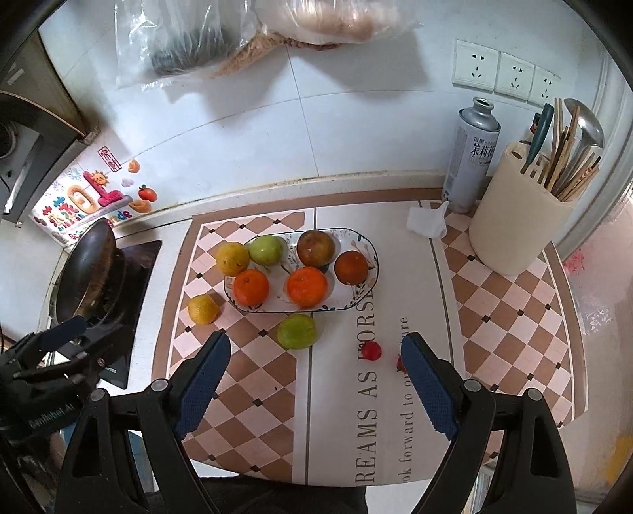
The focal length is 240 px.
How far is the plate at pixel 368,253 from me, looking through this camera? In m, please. 0.41m
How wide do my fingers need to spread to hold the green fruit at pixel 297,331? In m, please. 0.06m
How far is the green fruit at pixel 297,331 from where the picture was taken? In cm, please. 34cm
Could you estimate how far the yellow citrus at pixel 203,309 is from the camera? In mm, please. 395mm
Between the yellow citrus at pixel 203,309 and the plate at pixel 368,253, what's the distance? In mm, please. 306mm
